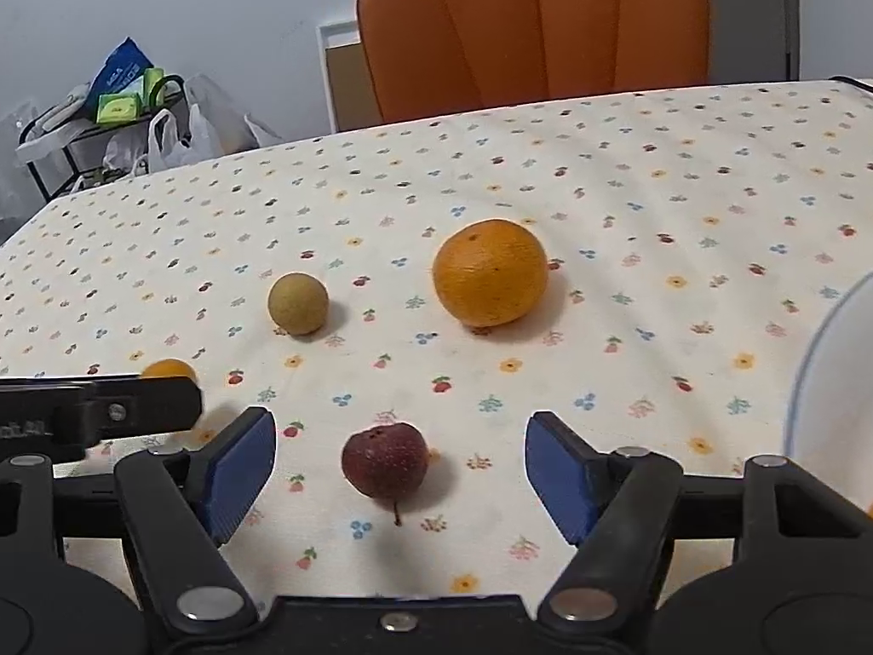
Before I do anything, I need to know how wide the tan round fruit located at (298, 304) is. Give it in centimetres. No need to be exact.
around 3 centimetres
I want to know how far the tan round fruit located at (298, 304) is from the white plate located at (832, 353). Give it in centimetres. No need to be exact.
around 20 centimetres
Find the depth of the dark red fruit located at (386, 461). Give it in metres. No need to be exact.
around 0.18 metres
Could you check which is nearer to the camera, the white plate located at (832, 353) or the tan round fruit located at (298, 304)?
the white plate
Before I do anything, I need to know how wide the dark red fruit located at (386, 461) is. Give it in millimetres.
around 26 millimetres
